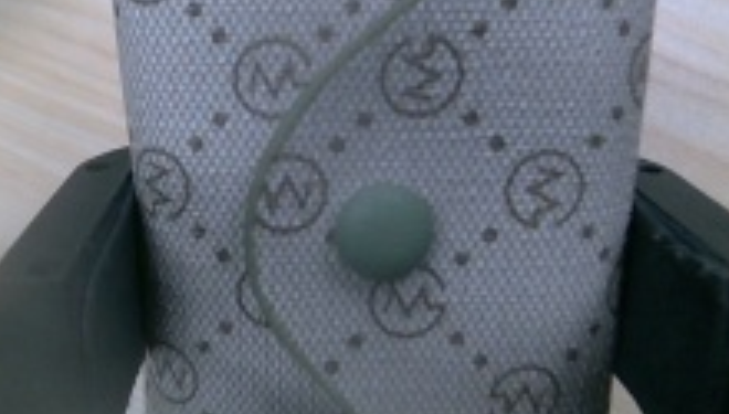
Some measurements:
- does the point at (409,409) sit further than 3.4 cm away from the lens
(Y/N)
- Y
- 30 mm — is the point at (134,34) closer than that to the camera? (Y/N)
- N
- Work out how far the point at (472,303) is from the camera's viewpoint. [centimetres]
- 8 cm
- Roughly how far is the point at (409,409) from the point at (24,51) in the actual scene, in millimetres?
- 132 mm
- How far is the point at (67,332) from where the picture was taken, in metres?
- 0.07 m
